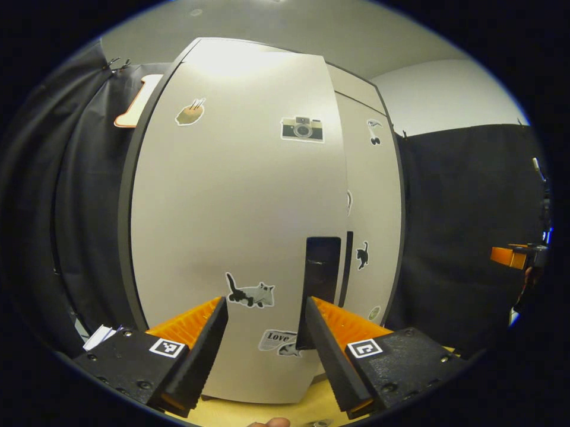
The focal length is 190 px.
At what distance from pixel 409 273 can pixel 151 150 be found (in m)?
1.13

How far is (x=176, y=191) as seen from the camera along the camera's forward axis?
16.6cm

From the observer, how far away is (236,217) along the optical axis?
178mm

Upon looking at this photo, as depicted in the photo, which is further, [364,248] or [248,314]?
[364,248]

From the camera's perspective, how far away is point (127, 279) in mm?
148

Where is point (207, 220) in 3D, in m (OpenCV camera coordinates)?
(-0.074, 0.008, 0.172)

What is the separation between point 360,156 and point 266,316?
1.112ft

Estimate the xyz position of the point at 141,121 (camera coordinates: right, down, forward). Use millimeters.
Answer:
(-173, -132, 158)

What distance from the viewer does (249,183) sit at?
0.18 metres

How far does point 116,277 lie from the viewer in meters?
0.39

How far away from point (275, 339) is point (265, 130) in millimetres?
273

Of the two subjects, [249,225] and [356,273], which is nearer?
[249,225]

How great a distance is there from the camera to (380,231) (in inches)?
13.64

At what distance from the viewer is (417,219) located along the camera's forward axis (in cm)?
84.4

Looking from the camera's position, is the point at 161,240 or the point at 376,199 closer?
the point at 161,240

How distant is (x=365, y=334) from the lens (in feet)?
0.26

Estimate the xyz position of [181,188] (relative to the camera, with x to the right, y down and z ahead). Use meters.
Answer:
(-0.102, -0.029, 0.167)

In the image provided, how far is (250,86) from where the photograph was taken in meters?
0.19

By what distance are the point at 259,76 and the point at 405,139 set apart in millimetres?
1152

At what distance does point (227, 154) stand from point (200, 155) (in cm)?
2.9

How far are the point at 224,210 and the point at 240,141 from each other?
84mm
